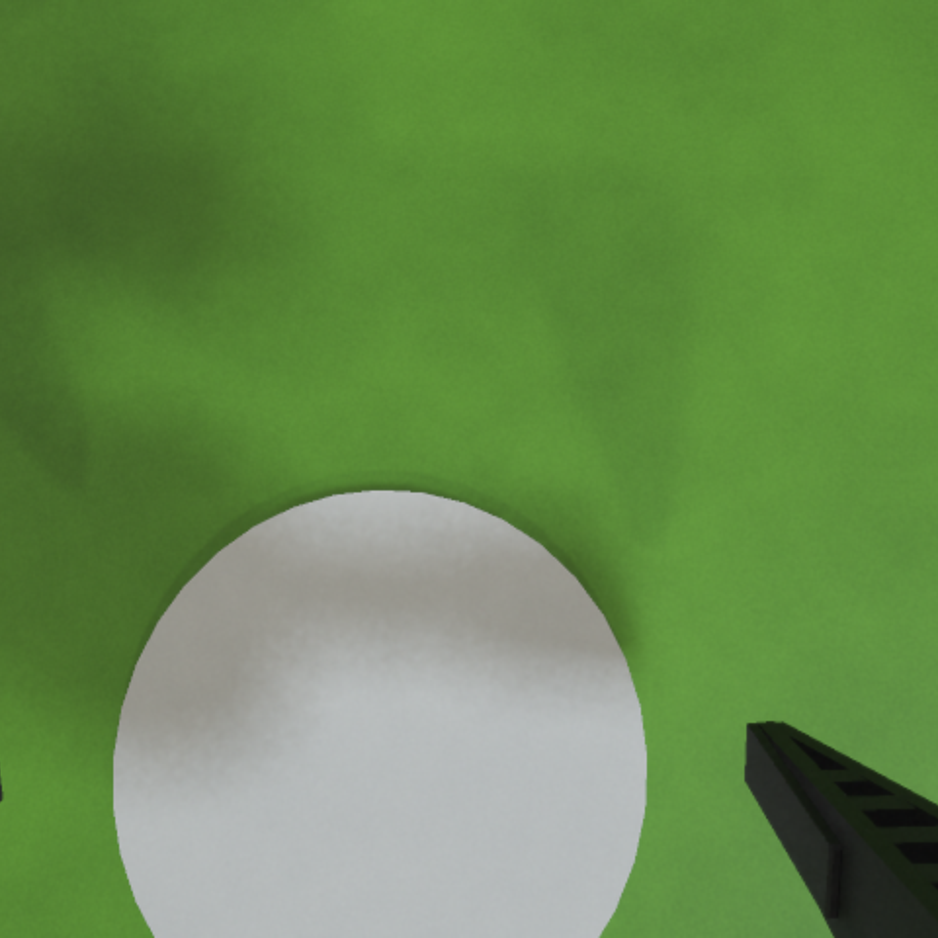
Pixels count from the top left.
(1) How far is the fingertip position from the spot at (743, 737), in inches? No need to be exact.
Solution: The distance separating the spot at (743, 737) from the fingertips is 3 inches.
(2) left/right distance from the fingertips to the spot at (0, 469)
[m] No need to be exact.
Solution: The side offset from the fingertips to the spot at (0, 469) works out to 0.09 meters to the left.
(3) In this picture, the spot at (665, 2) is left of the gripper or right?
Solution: Aligning the TCP with the spot at (665, 2) requires a shift to the right.
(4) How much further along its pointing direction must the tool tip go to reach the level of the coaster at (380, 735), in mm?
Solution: The approach depth from the fingertips to the coaster at (380, 735) is about 32 millimeters.
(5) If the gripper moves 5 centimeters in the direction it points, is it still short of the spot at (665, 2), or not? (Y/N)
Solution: Y
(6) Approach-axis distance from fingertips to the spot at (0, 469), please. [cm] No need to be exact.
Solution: The spot at (0, 469) lies ahead of the gripper tips, along the gripper axis, by 6 centimeters.
